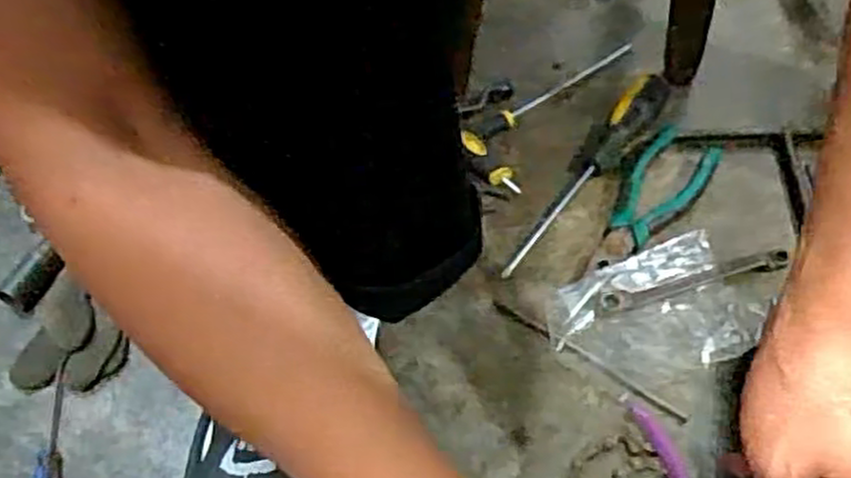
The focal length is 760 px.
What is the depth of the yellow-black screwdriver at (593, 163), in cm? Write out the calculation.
Edge pixels: (664, 77), (505, 279)
True span across the view ≈ 20.2 cm
Span in the image = √((664 − 505)² + (279 − 77)²) = 257 px
Depth = focal length × true span / span in the image = 760 × 20.2 / 257 = 59.7 cm
